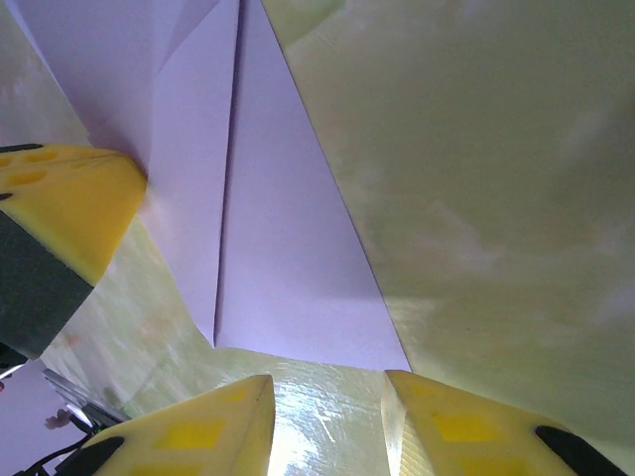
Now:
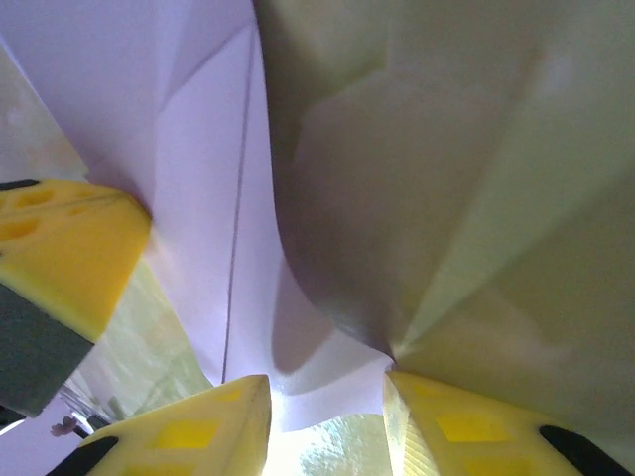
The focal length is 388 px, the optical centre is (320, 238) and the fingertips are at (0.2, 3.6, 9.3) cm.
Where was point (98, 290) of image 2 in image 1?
[97, 237]
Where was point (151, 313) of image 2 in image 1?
[147, 277]
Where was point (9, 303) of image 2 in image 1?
[18, 241]
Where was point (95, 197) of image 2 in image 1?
[95, 156]
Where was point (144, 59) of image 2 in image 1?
[144, 23]
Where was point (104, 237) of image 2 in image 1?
[106, 189]
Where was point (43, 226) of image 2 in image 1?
[48, 176]
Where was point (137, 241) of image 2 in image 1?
[134, 195]
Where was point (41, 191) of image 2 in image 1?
[45, 152]
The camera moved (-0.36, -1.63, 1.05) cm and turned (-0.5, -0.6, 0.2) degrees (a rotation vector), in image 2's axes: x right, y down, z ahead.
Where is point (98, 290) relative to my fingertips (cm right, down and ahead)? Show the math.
Match in image 1: (97, 237)
Lens distortion: small
Without the rotation = (97, 237) rotated by (0.5, 0.6, -0.2) degrees = (102, 234)
Shift in y = 234 - 290 = -56 px
Pixels from centre = 234 - 238 = -4 px
Depth = (focal length * move down - pixels from centre * move ahead) / shift = (388 * (-1.63) - (-4) * 1.05) / (-56) = (-632.44 - (-4.2)) / (-56) = -628.24 / (-56) = 11.2 cm
Right of the camera = (x - centre x) * depth / focal length = (98 - 320) * 11.2 / 388 = -6.4 cm
Down from the camera = (y - centre y) * depth / focal length = (290 - 238) * 11.2 / 388 = 1.5 cm
Offset = (right, down, depth) - fingertips = (-6.4, 1.5, 11.2) - (0.2, 3.6, 9.3) = (-6.6, -2.1, 1.9) cm
Is that point where the fingertips would close? no
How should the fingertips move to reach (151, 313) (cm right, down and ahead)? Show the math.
Match in image 1: (147, 277)
Lens distortion: small
Without the rotation = (147, 277) rotated by (0.5, 0.6, -0.2) degrees = (152, 274)
Shift in y = 274 - 313 = -39 px
Pixels from centre = 274 - 238 = 36 px
Depth = (focal length * move down - pixels from centre * move ahead) / shift = (388 * (-1.63) - 36 * 1.05) / (-39) = (-632.44 - 37.8) / (-39) = -670.24 / (-39) = 17.2 cm
Right of the camera = (x - centre x) * depth / focal length = (151 - 320) * 17.2 / 388 = -7.5 cm
Down from the camera = (y - centre y) * depth / focal length = (313 - 238) * 17.2 / 388 = 3.3 cm
Offset = (right, down, depth) - fingertips = (-7.5, 3.3, 17.2) - (0.2, 3.6, 9.3) = (-7.7, -0.3, 7.9) cm
Is that point where the fingertips would close? no
